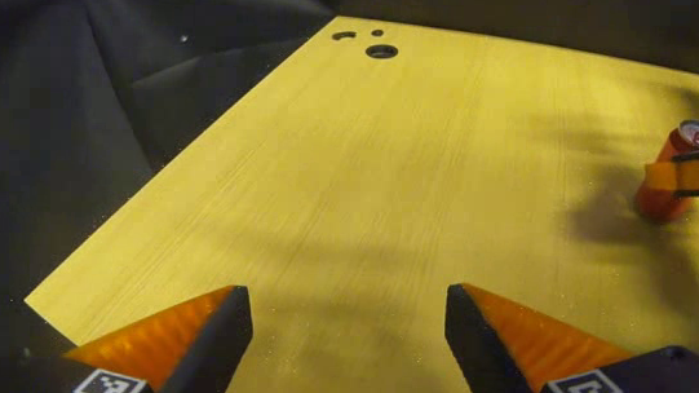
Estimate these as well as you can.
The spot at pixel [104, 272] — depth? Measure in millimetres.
Close to 336 mm.

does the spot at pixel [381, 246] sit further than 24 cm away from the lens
yes

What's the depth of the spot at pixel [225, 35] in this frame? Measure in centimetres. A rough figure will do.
Looks like 72 cm.

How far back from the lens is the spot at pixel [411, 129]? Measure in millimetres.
About 494 mm.

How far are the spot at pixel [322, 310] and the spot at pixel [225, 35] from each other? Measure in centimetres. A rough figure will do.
Roughly 64 cm.

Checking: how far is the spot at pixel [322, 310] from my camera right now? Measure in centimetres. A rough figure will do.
Roughly 32 cm from the viewpoint.

